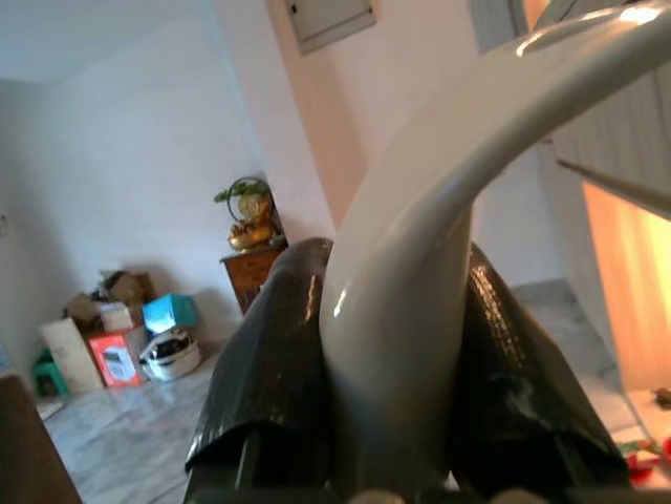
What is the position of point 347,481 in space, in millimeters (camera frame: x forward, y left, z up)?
(64, -2, -35)

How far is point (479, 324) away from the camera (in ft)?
0.206

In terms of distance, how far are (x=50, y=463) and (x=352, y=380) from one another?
104.6cm

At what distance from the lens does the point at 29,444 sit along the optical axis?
83.1cm

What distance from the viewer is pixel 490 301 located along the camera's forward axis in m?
0.065

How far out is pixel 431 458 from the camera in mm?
64

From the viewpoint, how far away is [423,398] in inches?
2.37

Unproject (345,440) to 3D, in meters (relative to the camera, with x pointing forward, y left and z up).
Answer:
(0.062, -0.002, -0.028)

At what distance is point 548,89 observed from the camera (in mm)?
61

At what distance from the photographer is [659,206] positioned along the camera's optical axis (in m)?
0.745

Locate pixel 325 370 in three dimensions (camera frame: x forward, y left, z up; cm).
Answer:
(6.2, 0.1, -1.8)

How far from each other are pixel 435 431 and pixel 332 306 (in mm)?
24

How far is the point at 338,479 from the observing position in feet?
0.211

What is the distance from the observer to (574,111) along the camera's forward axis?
63mm
